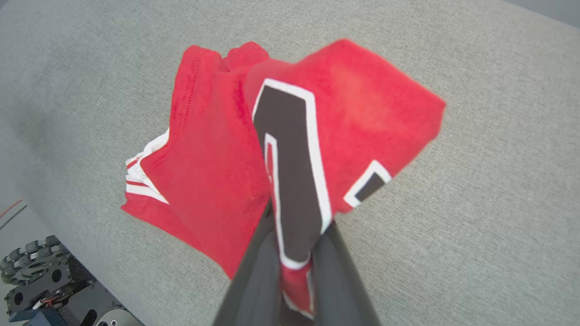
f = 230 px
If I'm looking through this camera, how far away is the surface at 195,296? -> I'd say 203 mm.
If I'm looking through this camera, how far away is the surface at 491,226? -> I'd say 177 mm.
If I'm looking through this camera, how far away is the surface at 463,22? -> I'd say 236 mm.
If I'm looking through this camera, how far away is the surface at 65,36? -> I'd say 294 mm.
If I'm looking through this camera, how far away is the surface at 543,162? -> I'd say 185 mm.
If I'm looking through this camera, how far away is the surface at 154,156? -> I'd say 206 mm.
